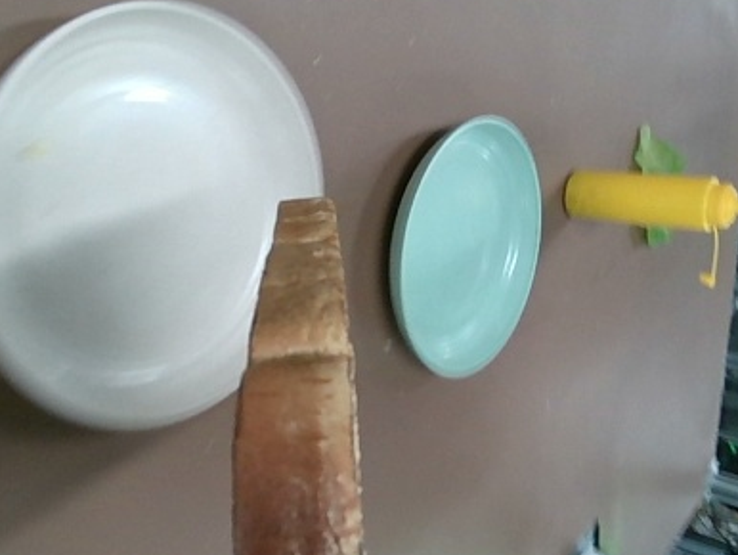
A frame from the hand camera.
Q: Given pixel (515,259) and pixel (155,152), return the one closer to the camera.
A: pixel (155,152)
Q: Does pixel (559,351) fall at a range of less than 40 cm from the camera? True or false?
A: false
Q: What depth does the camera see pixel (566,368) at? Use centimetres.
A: 81.5
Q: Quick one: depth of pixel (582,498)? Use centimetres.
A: 91.9
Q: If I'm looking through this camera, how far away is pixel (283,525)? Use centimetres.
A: 10.3
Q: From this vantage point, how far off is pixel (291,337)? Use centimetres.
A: 12.5
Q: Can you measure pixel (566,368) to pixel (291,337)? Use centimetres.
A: 73.3
